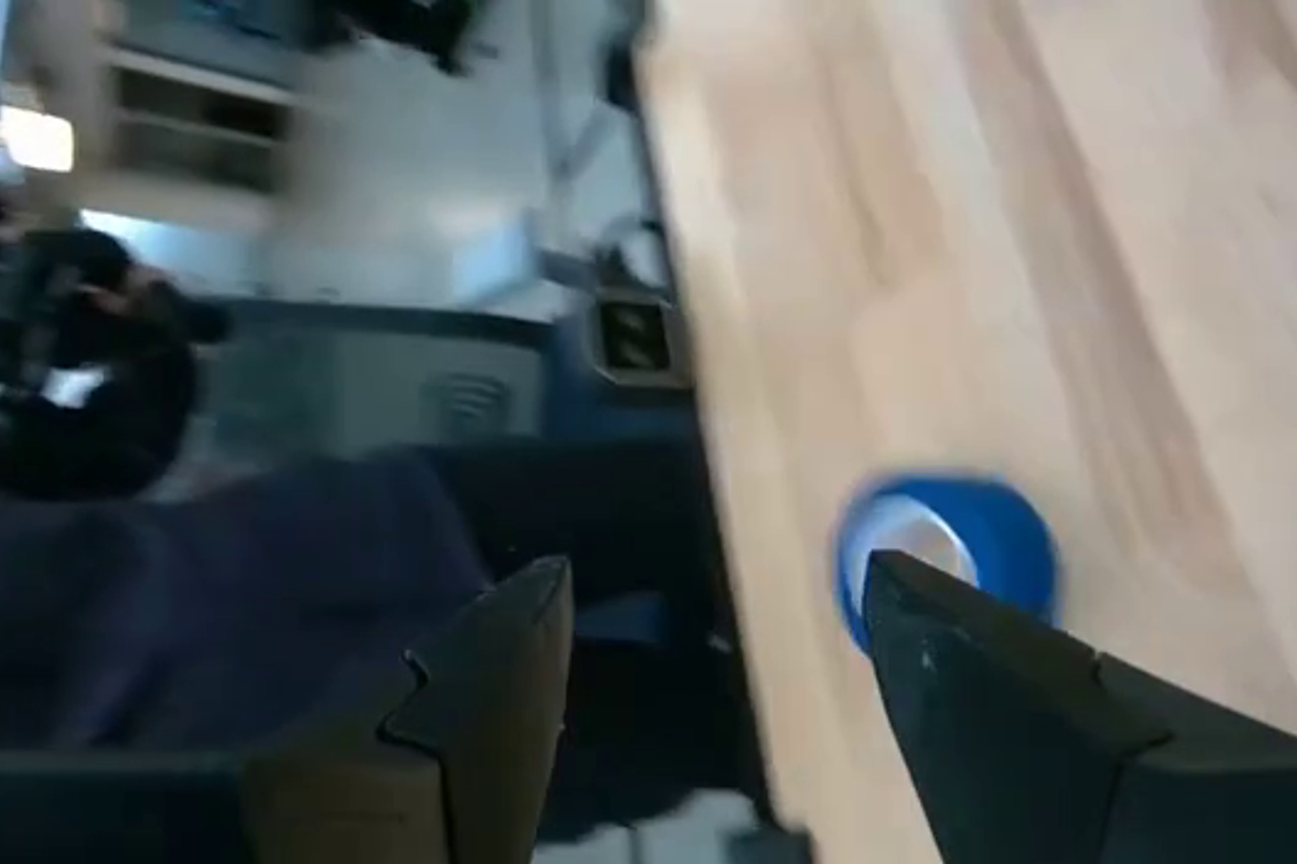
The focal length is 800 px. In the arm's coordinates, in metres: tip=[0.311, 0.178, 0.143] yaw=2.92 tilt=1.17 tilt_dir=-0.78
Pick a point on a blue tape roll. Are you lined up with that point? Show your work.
Blue tape roll: pixel (975, 505)
Going straight down, the gripper lands at: (1257, 580)
Offset right in the picture ≈ -0.055 m
Offset up in the picture ≈ 0.019 m
Picture right, in the arm's axes = (cos(yaw), sin(yaw)) = (cos(2.92), sin(2.92)) = (-0.976, 0.220)
Picture up, in the arm's axes = (-sin(yaw), cos(yaw)) = (-0.220, -0.976)
Move = offset right × picture right + offset up × picture up = -0.055 × (-0.976, 0.220) + 0.019 × (-0.220, -0.976) = (0.050, -0.031) m
New position = tip + move = (0.311, 0.178) + (0.050, -0.031) = (0.361, 0.147) m
Length of the move = √(0.050² + (-0.031)²) = 0.059 m
Lined up (within 0.02 m)? 0.059 ≥ 0.02, so no
